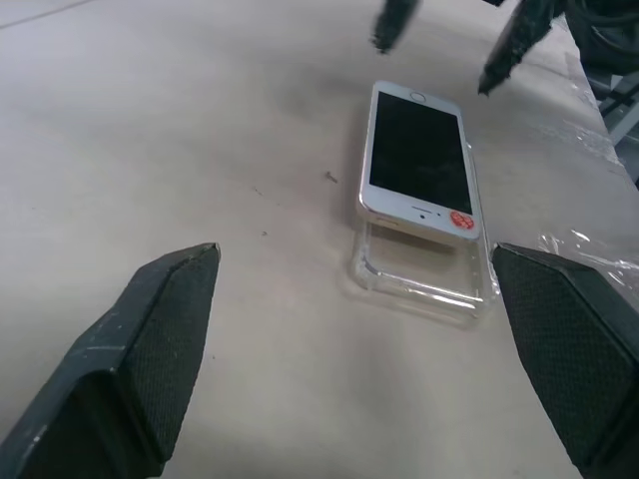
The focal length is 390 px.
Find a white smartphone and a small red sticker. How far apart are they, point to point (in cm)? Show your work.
White smartphone: pixel (417, 192), depth ≈ 17.1 cm
Small red sticker: pixel (460, 220), depth ≈ 16.5 cm
Difference in the image plane ≈ 2.1 cm
Depth difference = 17.1 − 16.5 = 0.6 cm
Total distance = √(difference in the image plane² + depth difference²) = √(2.1² + 0.6²) = 2.2 cm
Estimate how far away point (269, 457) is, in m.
0.10
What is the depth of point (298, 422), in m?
0.11
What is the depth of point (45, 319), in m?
0.11
